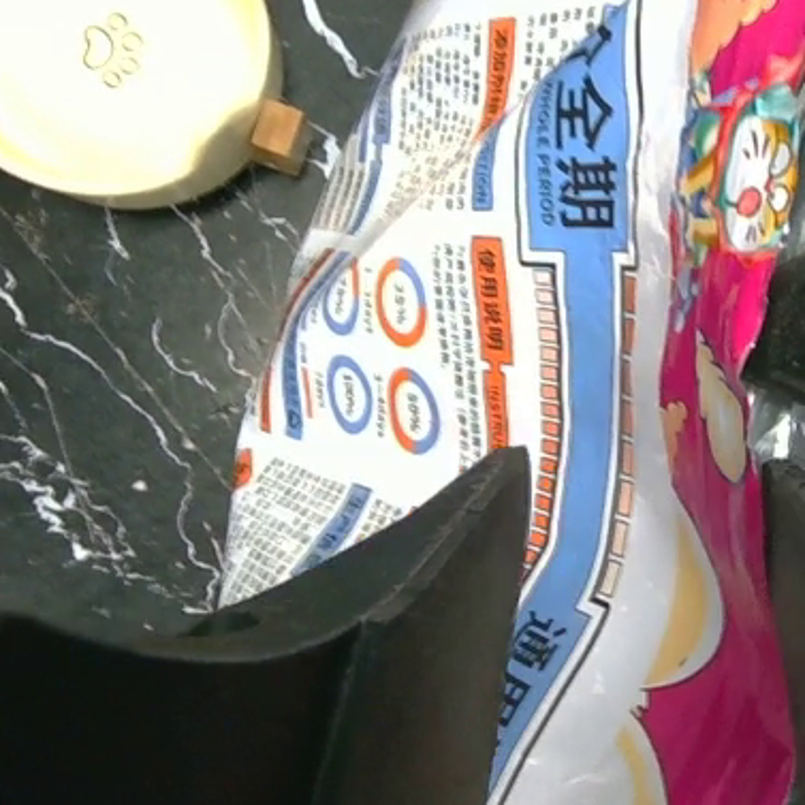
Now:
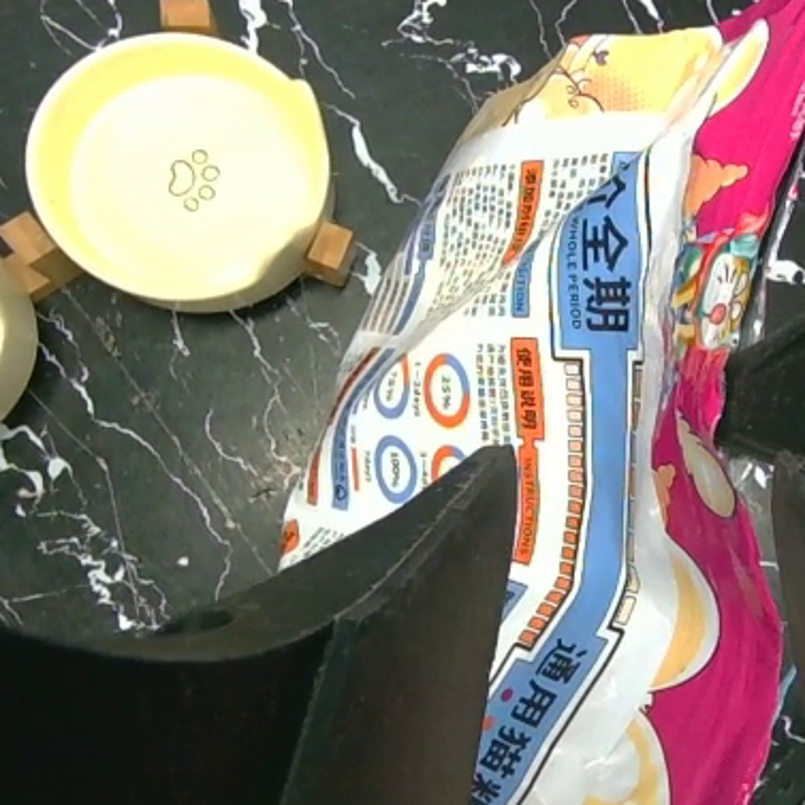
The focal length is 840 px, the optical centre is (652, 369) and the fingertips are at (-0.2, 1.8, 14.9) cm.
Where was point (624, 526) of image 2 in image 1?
[612, 472]
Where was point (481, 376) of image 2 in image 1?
[438, 285]
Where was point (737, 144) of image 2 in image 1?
out of view
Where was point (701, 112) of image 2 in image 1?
out of view
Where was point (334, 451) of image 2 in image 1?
[284, 372]
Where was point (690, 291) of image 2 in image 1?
[707, 172]
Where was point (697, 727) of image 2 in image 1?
[701, 739]
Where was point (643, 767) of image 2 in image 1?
[638, 792]
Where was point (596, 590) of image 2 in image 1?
[576, 550]
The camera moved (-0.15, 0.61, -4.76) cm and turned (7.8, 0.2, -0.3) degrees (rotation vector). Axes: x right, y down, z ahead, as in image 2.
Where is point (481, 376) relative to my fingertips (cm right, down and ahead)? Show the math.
In image 1: (438, 285)
Lens distortion: small
Without the rotation = (438, 285) rotated by (-7.8, -0.2, 0.3) degrees = (436, 398)
Disparity in x = 436 - 481 = -45 px
Pixels from centre = 436 - 652 = -216 px
Depth = (focal length * move right - pixels from centre * move ahead) / disparity = (840 * (-0.15) - (-216) * (-4.76)) / (-45) = (-126 - 1028.16) / (-45) = -1154.16 / (-45) = 25.6 cm
Right of the camera = (x - centre x) * depth / focal length = (481 - 652) * 25.6 / 840 = -5.2 cm
Down from the camera = (y - centre y) * depth / focal length = (376 - 369) * 25.6 / 840 = 0.2 cm
Offset = (right, down, depth) - fingertips = (-5.2, 0.2, 25.6) - (-0.2, 1.8, 14.9) = (-5.0, -1.6, 10.7) cm
Between the fingers? no
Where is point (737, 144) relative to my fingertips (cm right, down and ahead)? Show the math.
In image 1: out of view, so can't triangulate
Depth by eye ≈ 20.0 cm
Right of the camera = (x - centre x) * depth / focal length = (737 - 652) * 20.0 / 840 = 2.0 cm
Down from the camera = (y - centre y) * depth / focal length = (144 - 369) * 20.0 / 840 = -5.4 cm
Offset = (right, down, depth) - fingertips = (2.0, -5.4, 20.0) - (-0.2, 1.8, 14.9) = (2.2, -7.2, 5.1) cm
Between the fingers? no
